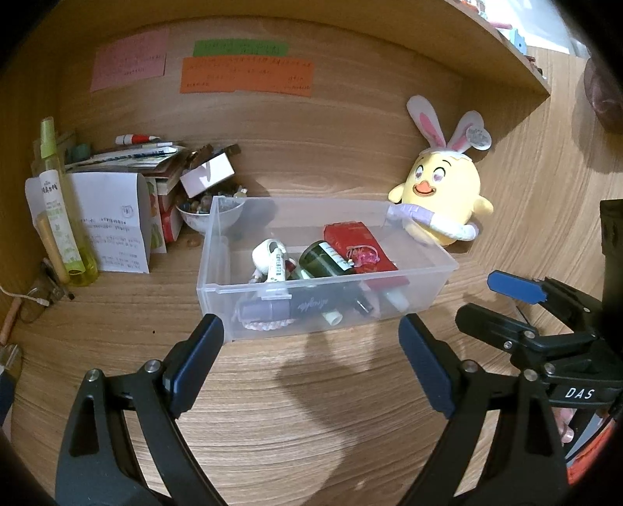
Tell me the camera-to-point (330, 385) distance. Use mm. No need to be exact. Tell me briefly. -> 184 mm or so.
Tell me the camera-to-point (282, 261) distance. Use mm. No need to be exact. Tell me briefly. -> 236 mm or so.
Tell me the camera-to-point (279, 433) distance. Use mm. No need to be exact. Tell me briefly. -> 143 mm or so.
